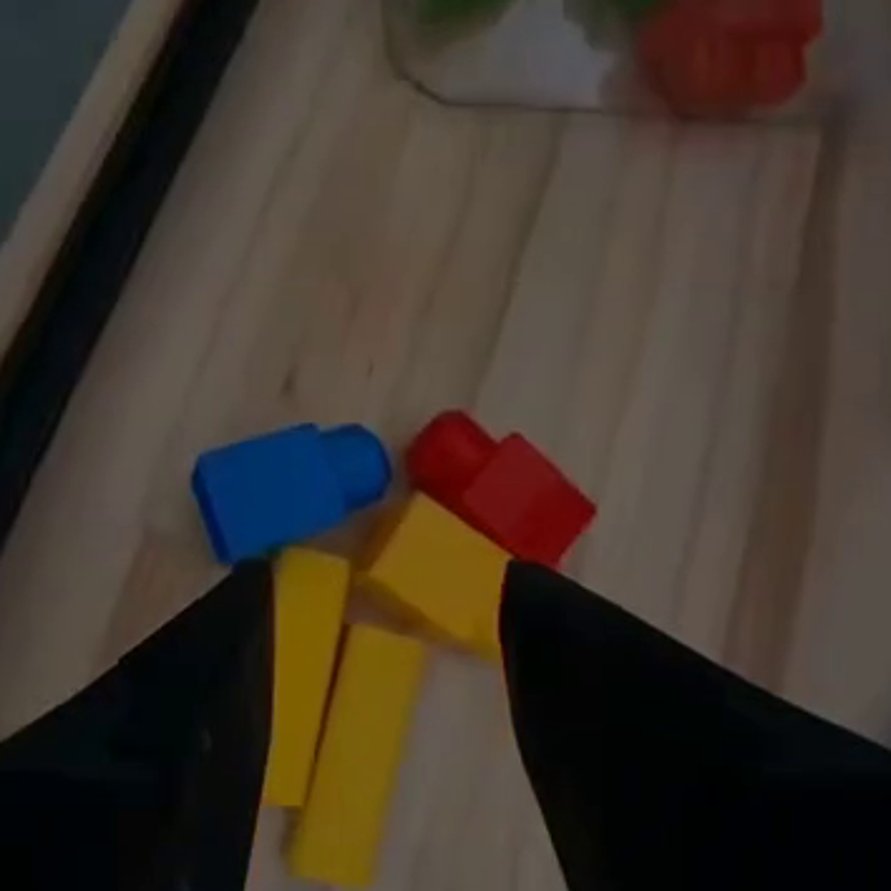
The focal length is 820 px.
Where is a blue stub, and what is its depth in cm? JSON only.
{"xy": [288, 484], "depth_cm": 24.3}
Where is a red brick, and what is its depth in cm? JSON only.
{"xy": [504, 484], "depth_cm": 25.8}
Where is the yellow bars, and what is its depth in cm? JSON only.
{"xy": [346, 718], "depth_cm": 24.8}
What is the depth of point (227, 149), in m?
0.299
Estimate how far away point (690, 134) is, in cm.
34.6
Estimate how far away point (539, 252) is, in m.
0.317
